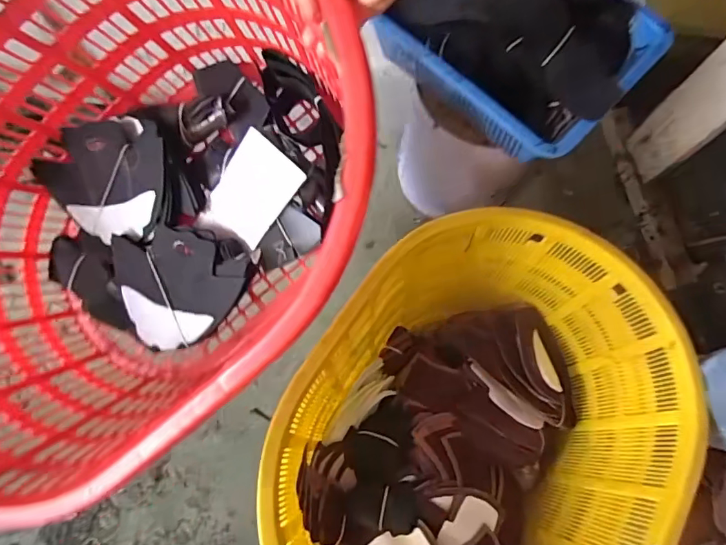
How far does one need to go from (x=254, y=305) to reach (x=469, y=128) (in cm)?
44.0

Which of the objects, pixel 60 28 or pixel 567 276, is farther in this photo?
pixel 567 276

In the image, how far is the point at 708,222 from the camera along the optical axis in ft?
3.505

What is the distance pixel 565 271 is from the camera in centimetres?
78.8

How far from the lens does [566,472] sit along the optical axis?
0.805m

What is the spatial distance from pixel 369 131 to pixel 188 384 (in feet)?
1.627

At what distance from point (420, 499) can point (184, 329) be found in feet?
1.392

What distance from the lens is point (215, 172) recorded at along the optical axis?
2.182 ft

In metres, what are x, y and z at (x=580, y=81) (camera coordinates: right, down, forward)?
(0.335, -0.295, 0.754)

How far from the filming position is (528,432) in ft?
2.599

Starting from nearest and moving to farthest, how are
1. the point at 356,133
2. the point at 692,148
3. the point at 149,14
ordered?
1. the point at 356,133
2. the point at 149,14
3. the point at 692,148

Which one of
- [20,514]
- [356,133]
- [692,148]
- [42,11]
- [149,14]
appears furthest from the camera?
[692,148]

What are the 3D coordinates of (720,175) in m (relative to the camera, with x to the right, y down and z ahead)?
(0.939, -0.255, 1.286)

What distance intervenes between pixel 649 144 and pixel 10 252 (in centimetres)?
116.2

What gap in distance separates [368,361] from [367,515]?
0.795 feet

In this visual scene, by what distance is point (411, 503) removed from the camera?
2.388ft

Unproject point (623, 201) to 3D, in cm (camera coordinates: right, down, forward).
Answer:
(62.0, -17.0, 116.4)

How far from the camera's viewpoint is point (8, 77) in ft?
1.803

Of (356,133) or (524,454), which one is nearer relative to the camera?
(356,133)

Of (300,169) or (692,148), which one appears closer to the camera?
(300,169)

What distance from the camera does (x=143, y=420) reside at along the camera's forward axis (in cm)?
59.8

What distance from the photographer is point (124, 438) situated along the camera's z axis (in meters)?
0.545

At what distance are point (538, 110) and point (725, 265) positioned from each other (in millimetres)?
633
